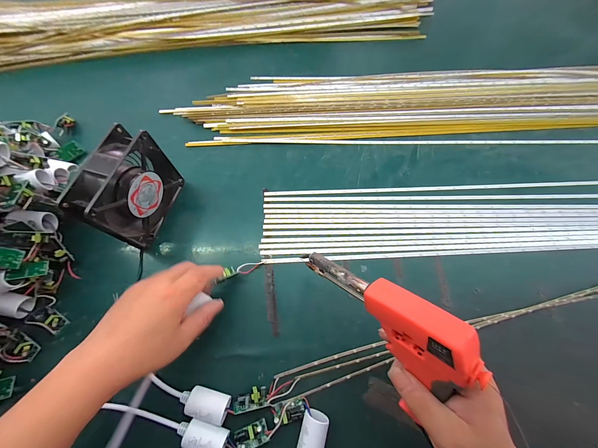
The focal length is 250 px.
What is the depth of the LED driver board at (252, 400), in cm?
28.5
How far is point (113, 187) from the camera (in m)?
0.313
